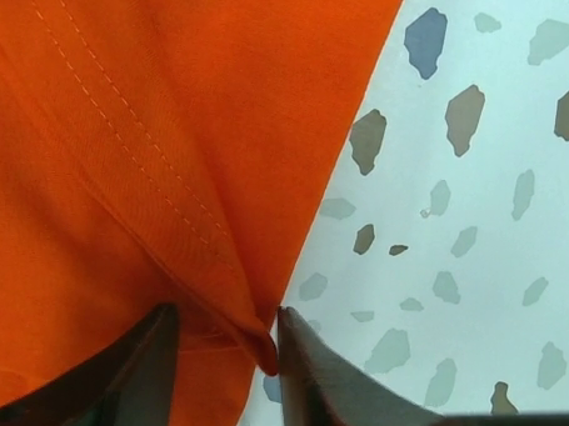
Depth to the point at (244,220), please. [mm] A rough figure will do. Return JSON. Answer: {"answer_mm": 144}
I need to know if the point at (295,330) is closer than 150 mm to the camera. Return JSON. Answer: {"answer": true}
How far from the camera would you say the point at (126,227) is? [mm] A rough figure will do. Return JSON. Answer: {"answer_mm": 133}
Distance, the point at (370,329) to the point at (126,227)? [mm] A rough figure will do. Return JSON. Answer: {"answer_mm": 90}
